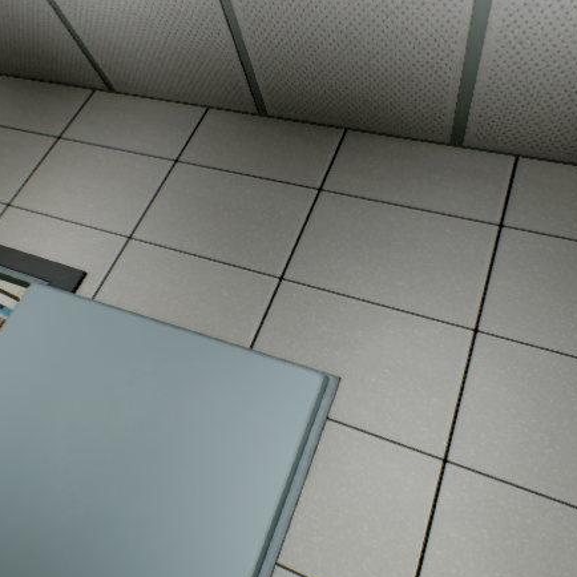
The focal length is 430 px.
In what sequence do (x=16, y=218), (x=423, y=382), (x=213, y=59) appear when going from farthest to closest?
(x=16, y=218) → (x=213, y=59) → (x=423, y=382)

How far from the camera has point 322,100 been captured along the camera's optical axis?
6.60 feet

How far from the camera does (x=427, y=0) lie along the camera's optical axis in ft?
4.70

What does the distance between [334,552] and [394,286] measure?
38.4 inches

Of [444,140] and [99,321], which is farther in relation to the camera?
[444,140]

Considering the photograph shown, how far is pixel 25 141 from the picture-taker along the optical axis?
2.62 metres

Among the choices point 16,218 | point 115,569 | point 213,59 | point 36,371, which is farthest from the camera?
point 16,218

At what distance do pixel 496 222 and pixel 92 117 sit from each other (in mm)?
2309

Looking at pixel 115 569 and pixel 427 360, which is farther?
pixel 427 360

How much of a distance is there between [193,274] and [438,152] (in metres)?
1.27

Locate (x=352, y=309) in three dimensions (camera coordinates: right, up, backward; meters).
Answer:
(0.27, -0.08, -1.71)

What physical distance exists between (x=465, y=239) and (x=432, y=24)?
0.81 metres

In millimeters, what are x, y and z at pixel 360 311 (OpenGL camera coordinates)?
(297, -95, -1697)

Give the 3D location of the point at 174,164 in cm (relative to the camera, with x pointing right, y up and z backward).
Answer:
(-59, 65, -229)

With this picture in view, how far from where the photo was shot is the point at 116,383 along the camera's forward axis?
1.61m

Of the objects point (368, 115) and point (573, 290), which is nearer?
point (573, 290)

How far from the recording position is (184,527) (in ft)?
4.26

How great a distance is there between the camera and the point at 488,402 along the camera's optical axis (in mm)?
1445

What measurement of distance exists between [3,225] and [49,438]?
1321 mm

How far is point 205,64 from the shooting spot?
6.95ft

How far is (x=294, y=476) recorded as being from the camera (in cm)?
132

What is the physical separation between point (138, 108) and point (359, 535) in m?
2.45

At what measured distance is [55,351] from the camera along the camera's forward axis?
176 centimetres
